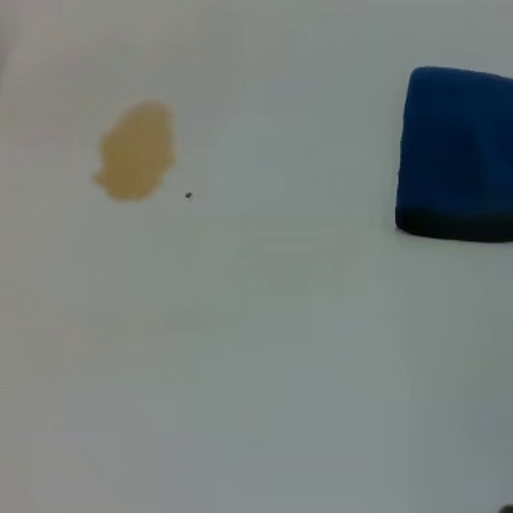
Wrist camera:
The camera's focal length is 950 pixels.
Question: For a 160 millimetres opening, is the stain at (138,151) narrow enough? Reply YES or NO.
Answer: YES

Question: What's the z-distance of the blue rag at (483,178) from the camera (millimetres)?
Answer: approx. 579 millimetres

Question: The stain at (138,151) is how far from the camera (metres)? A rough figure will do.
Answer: approx. 0.61 metres

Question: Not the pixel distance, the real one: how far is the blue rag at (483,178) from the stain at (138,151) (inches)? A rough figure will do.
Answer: approx. 9 inches

